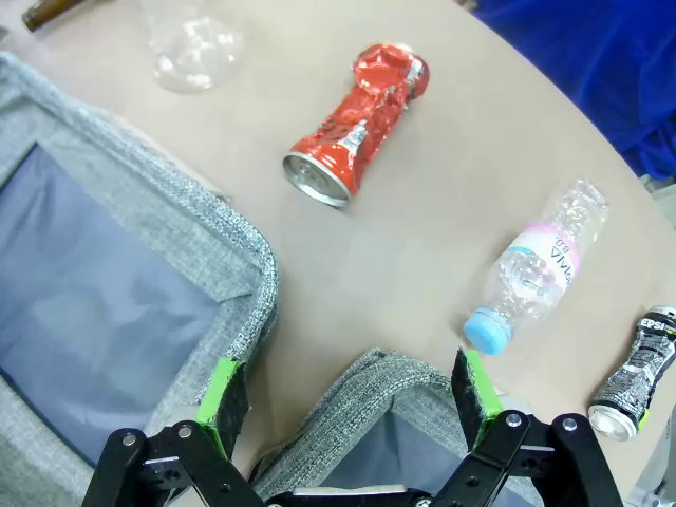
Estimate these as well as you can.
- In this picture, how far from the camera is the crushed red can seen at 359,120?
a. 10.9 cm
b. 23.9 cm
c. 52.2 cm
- b.
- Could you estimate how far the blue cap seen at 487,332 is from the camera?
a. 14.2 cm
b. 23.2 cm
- b.
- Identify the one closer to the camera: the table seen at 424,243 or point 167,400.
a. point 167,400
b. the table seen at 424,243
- a.
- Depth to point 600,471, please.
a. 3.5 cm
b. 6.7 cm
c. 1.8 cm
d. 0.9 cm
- b.
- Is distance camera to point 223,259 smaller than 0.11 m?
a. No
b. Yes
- a.
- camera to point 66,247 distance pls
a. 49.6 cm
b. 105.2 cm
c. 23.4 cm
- c.
